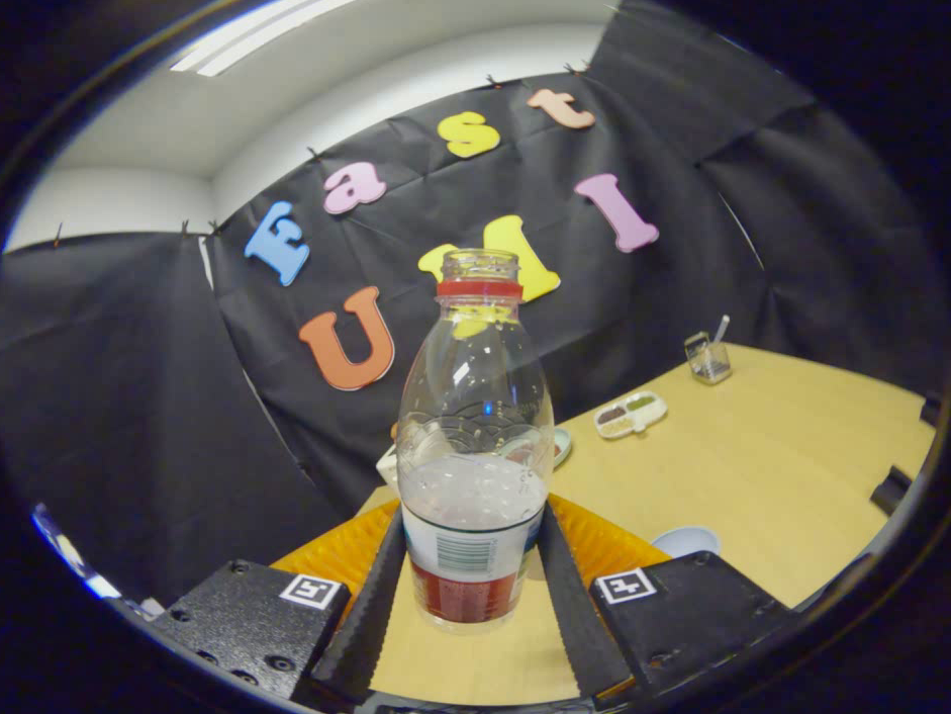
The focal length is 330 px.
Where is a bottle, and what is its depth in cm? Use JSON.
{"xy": [473, 444], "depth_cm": 10.0}
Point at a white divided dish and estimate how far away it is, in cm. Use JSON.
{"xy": [644, 407], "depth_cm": 67.0}
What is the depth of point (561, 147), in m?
0.829
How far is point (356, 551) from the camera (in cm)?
9.2
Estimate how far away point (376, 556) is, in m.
0.091
